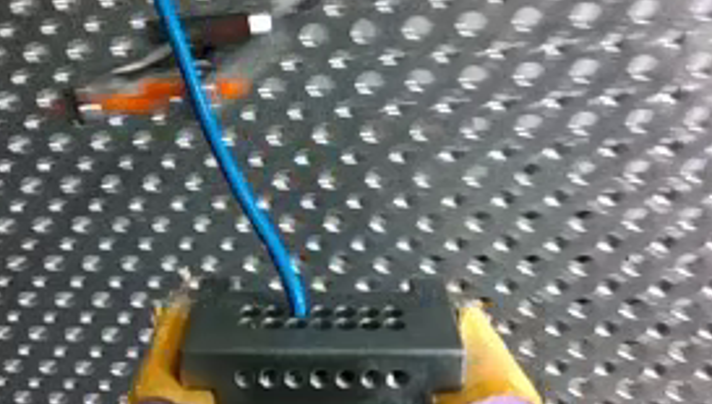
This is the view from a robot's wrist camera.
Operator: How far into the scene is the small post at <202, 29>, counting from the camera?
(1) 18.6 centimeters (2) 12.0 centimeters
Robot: (1)
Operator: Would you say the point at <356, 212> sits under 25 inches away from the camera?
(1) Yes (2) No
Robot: (1)
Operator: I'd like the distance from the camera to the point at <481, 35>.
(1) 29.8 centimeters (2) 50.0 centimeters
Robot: (1)
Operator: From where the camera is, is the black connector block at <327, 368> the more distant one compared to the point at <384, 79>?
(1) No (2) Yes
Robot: (1)
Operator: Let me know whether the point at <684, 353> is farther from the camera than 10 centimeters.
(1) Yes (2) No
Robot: (1)
